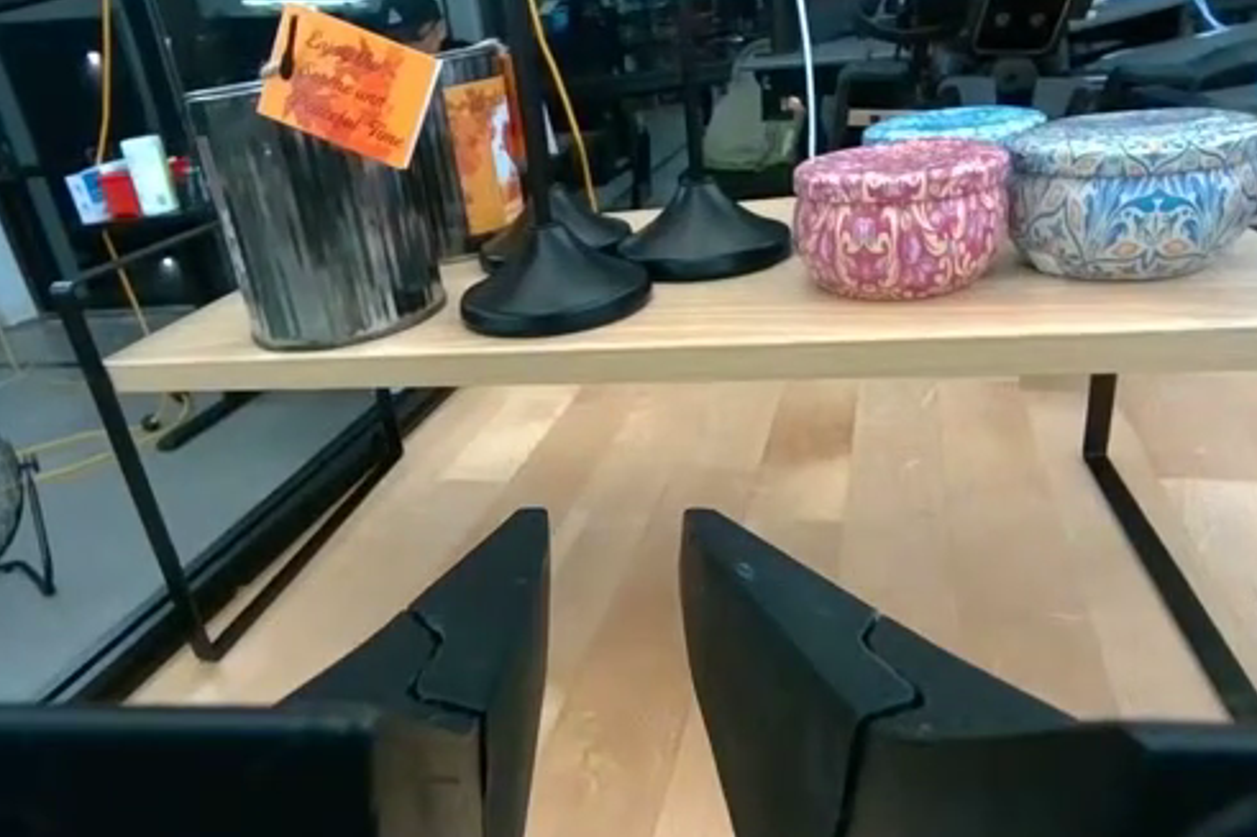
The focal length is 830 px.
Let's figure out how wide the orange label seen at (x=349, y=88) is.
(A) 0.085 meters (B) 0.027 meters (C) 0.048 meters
(C)
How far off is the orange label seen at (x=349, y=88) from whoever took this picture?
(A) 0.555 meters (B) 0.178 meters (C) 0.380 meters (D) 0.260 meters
(D)
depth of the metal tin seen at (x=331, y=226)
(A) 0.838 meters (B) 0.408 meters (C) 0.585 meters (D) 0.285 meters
(D)
